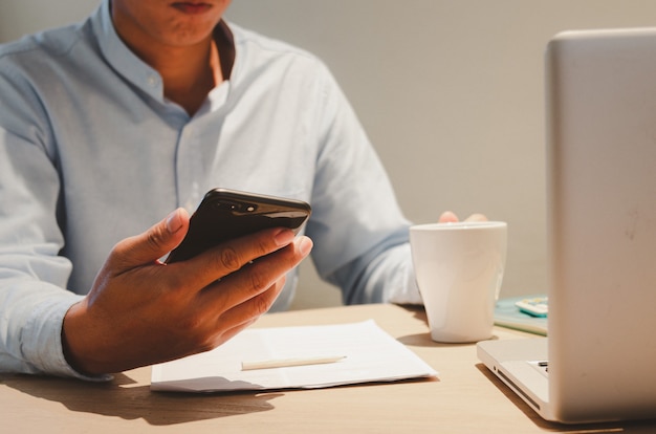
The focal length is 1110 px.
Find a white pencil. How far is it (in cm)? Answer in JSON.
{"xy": [289, 362], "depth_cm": 88.6}
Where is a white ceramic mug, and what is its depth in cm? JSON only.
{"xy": [459, 276], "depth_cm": 96.8}
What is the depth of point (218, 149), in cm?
138.6
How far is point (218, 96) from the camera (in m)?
1.386
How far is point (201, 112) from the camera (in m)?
1.366
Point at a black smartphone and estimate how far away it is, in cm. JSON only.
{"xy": [237, 219], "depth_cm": 80.1}
